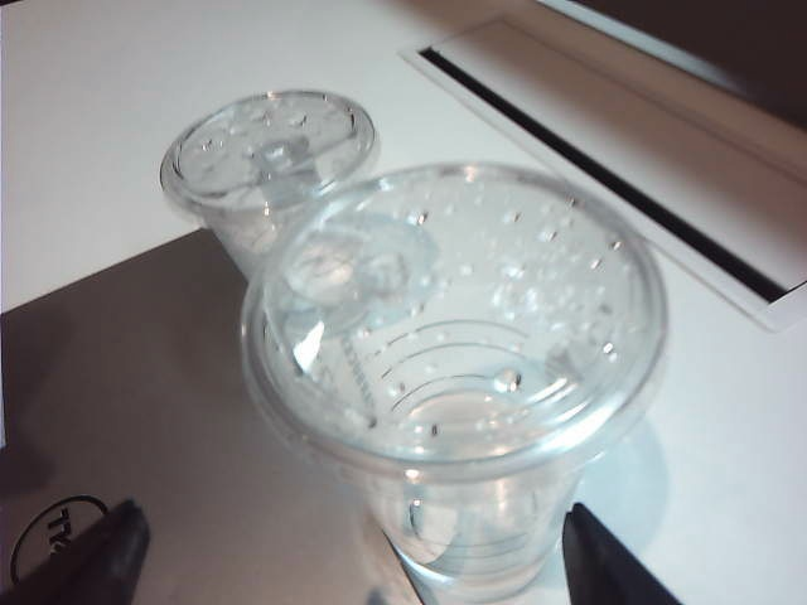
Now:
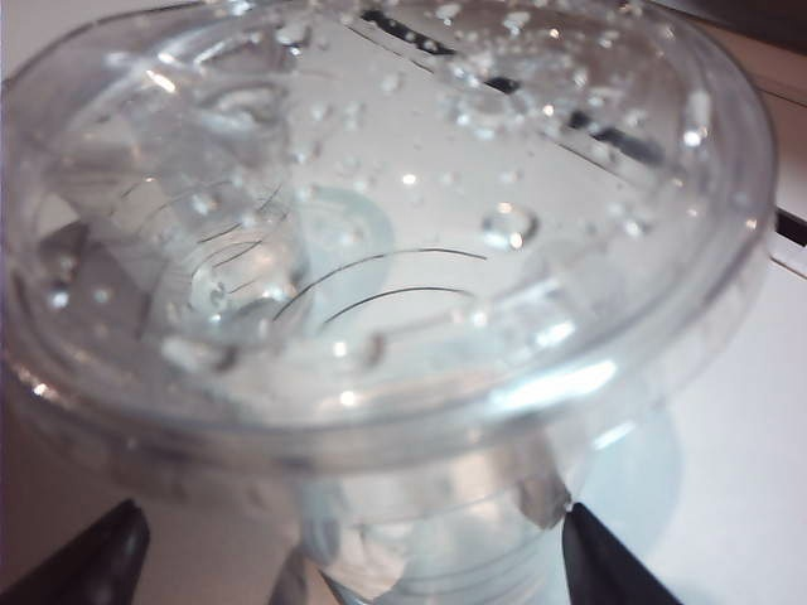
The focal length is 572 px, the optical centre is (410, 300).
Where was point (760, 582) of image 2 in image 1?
[676, 552]
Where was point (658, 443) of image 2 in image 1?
[620, 445]
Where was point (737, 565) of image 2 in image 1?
[661, 537]
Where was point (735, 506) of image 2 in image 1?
[669, 496]
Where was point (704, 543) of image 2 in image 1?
[639, 519]
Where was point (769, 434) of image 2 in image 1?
[707, 448]
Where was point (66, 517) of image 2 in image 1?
[194, 445]
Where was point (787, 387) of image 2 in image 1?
[729, 415]
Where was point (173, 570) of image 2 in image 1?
[265, 487]
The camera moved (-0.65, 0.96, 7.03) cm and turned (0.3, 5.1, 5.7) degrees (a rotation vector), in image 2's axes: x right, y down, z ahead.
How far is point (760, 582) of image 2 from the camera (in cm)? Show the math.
Match in image 1: (676, 552)
Lens distortion: small
With the camera's turn undone = (676, 552) rotated by (-0.3, -5.1, -5.7) degrees = (640, 522)
Parallax in x = 640 - 760 = -120 px
Pixels from centre = 640 - 410 = 230 px
Depth = (focal length * move right - pixels from centre * move ahead) / parallax = (572 * (-0.65) - 230 * 7.03) / (-120) = (-371.8 - 1616.9) / (-120) = -1988.7 / (-120) = 16.6 cm
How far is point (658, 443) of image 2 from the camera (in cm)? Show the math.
Match in image 1: (620, 445)
Lens distortion: small
With the camera's turn undone = (620, 445) rotated by (-0.3, -5.1, -5.7) degrees = (577, 425)
Parallax in x = 577 - 658 = -81 px
Pixels from centre = 577 - 410 = 167 px
Depth = (focal length * move right - pixels from centre * move ahead) / parallax = (572 * (-0.65) - 167 * 7.03) / (-81) = (-371.8 - 1174.01) / (-81) = -1545.81 / (-81) = 19.1 cm
